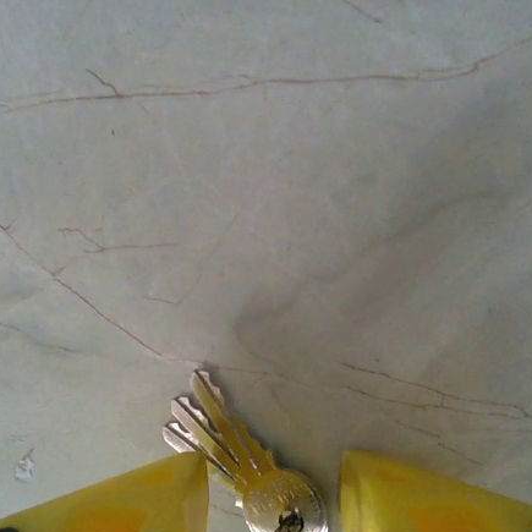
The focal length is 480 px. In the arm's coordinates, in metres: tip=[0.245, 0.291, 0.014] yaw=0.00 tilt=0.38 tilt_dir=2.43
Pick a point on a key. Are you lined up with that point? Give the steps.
Key: at (217, 428)
Spot straight below the gripper: (276, 469)
Error right in the picture ≈ -0.013 m
Error up in the picture ≈ 0.006 m
Picture right, in the arm's axes = (cos(yaw), sin(yaw)) = (cos(0.00), sin(0.00)) = (1.000, 0.000)
Picture up, in the arm's axes = (-sin(yaw), cos(yaw)) = (0.000, 1.000)
Move = error right · picture right + error up · picture up = -0.013 · (1.000, 0.000) + 0.006 · (0.000, 1.000) = (-0.013, 0.006) m
Goal = tip + move = (0.245, 0.291) + (-0.013, 0.006) = (0.232, 0.297) m
Length of the move = √((-0.013)² + 0.006²) = 0.014 m
Lined up (within 0.02 m)? 0.014 < 0.02, so yes
